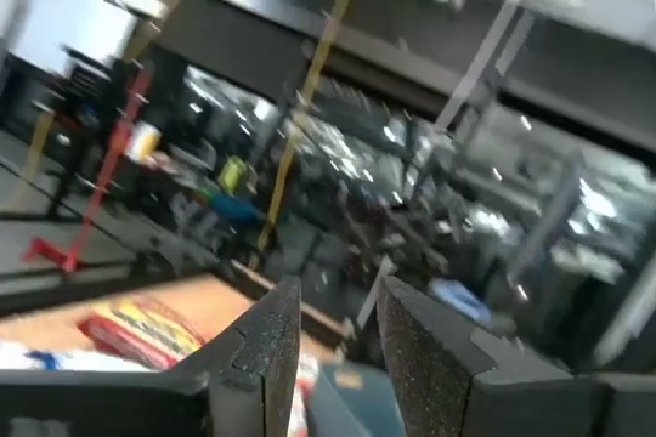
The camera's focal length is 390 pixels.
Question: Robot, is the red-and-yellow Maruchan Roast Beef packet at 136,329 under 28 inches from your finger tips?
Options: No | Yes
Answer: Yes

